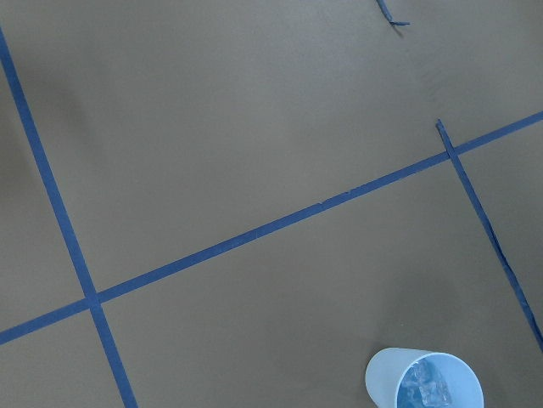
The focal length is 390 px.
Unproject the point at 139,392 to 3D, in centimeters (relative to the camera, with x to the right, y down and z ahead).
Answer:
(-11.6, 16.3, 34.7)

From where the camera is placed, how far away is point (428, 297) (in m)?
0.408

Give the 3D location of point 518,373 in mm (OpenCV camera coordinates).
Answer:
(259, 175, 411)

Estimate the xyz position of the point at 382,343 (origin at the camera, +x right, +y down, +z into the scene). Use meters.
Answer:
(0.109, 0.136, 0.391)

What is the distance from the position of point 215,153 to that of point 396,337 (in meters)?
0.258

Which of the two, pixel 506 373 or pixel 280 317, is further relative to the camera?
pixel 506 373

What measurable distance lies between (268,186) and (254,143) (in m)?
0.047

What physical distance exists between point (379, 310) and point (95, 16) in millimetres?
413

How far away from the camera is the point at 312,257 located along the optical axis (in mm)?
394

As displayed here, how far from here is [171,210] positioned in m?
0.379

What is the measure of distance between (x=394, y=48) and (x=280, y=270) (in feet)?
0.942

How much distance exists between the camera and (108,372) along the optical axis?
0.345 m

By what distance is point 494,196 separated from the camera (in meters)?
0.442

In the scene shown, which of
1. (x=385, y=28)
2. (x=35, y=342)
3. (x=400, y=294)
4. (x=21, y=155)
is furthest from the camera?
(x=385, y=28)

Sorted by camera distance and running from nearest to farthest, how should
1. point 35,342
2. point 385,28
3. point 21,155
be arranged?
point 35,342
point 21,155
point 385,28

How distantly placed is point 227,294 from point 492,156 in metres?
0.335

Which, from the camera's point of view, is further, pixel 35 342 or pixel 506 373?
pixel 506 373

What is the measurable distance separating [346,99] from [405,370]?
27.5 cm

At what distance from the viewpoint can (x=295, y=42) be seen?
0.433m

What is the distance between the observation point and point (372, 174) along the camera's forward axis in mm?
421

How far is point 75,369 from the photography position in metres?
0.341

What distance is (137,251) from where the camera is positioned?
367mm
